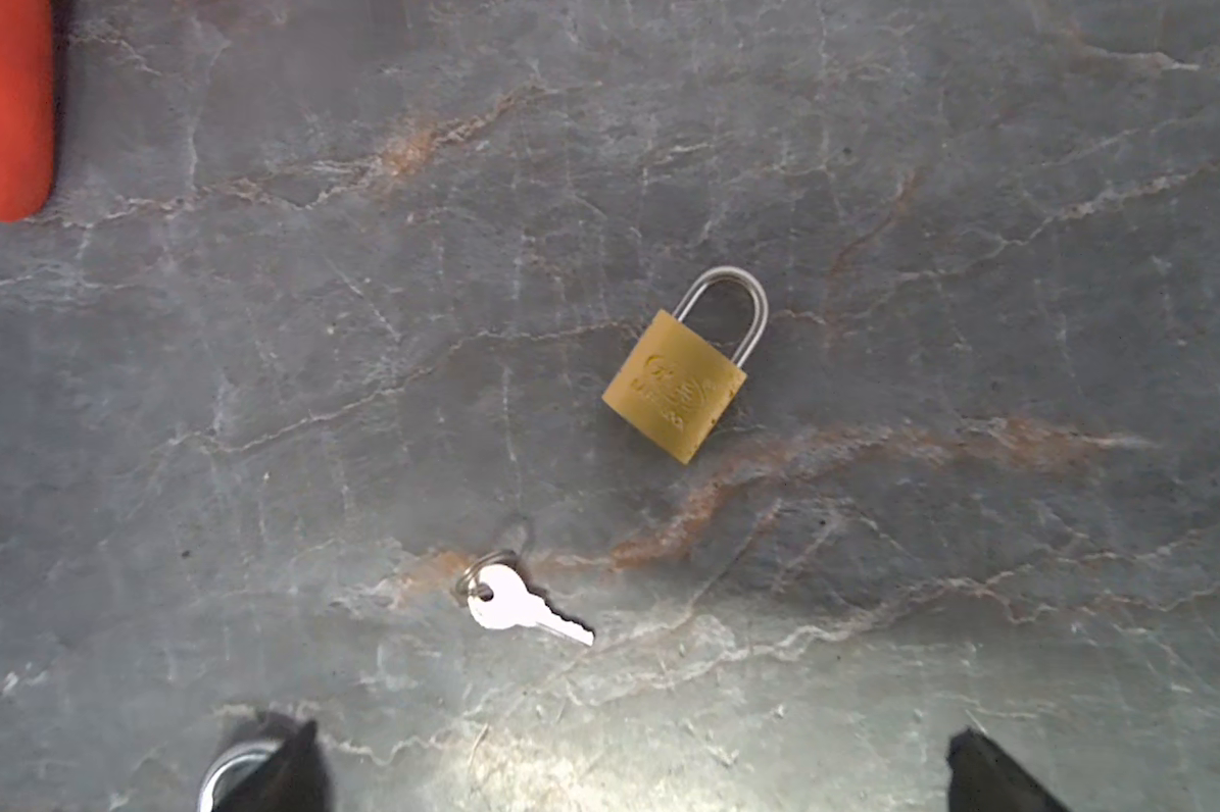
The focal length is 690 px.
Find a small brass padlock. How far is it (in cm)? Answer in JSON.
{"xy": [675, 383], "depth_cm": 15.5}
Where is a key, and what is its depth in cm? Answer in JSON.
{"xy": [505, 607], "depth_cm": 16.9}
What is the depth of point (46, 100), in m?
0.187
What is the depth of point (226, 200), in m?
0.186
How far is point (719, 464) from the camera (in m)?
0.163
